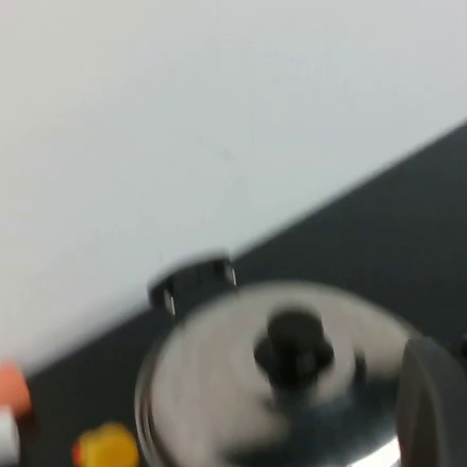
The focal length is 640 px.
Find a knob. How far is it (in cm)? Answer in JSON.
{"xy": [294, 352], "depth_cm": 39.9}
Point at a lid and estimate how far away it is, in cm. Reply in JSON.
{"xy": [278, 376], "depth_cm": 40.6}
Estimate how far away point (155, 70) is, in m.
0.581
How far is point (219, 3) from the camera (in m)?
0.585
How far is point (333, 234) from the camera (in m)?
0.804
